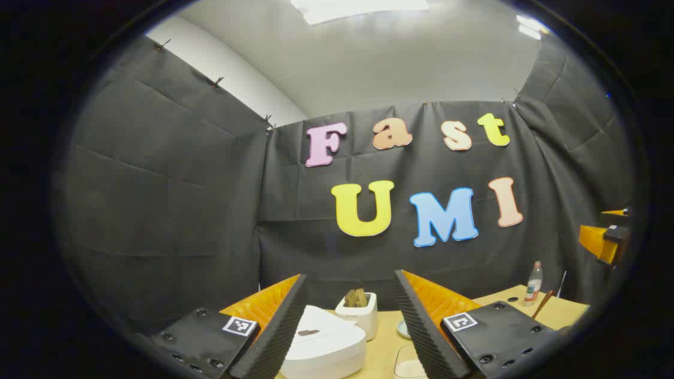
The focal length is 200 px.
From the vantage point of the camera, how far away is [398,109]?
1.219 m

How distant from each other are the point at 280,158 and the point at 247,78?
184.6cm

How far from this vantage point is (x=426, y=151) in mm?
1056

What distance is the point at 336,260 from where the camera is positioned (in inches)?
40.23

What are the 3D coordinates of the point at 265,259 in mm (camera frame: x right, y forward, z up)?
(-485, 1145, -533)

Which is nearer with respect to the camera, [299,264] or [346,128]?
[299,264]

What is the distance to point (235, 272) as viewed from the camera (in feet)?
3.121

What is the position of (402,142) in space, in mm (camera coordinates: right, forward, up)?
(414, 1126, 340)

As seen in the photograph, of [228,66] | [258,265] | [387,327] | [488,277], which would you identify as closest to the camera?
[387,327]

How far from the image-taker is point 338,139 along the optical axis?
1.287 metres

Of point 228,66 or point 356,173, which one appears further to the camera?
point 228,66

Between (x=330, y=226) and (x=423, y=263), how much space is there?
0.585 meters

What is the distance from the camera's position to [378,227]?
1006mm

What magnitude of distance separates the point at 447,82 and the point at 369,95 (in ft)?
4.204

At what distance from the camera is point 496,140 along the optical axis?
2.995 feet

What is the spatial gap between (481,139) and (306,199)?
125.9 cm

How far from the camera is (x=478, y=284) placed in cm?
72.8

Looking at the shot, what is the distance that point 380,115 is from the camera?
49.30 inches

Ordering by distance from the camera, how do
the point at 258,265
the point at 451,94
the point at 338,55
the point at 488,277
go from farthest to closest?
the point at 451,94, the point at 338,55, the point at 258,265, the point at 488,277

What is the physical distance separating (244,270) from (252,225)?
35.0cm

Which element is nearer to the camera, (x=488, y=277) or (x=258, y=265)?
(x=488, y=277)

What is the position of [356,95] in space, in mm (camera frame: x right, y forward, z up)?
(293, 2756, 1743)

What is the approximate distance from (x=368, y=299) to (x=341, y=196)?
0.668 metres
